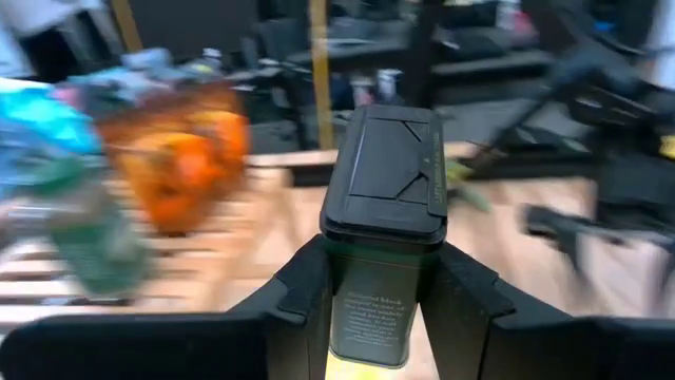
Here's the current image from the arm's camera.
Question: Teleop here, how wide is the black lid at (385, 202) so I can set the jaws?
Answer: 3.0 cm.

Question: Along the viewing direction, how far away is the black lid at (385, 202)?
Answer: 8.5 cm.

